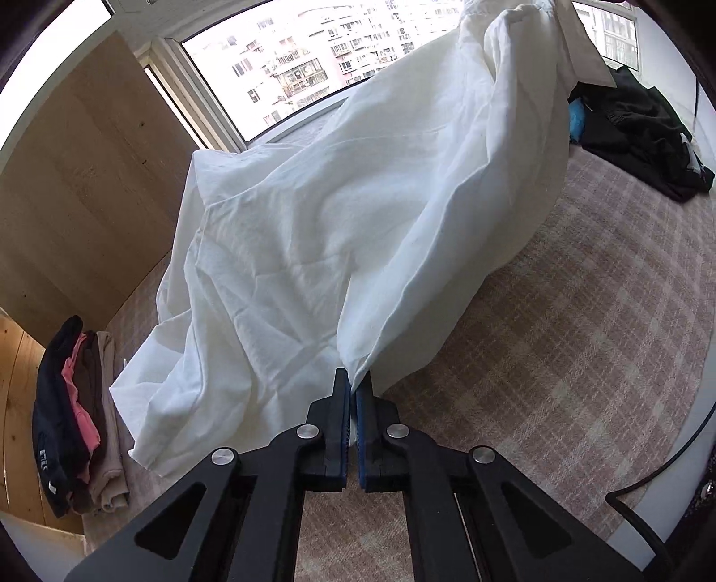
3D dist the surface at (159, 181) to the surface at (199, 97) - 16 centimeters
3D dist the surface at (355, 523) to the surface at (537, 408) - 13 centimeters
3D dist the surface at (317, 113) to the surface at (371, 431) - 57 centimeters
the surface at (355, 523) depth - 13 centimeters
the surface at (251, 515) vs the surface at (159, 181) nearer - The surface at (251, 515)
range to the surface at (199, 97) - 31 centimeters
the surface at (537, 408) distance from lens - 13 centimeters
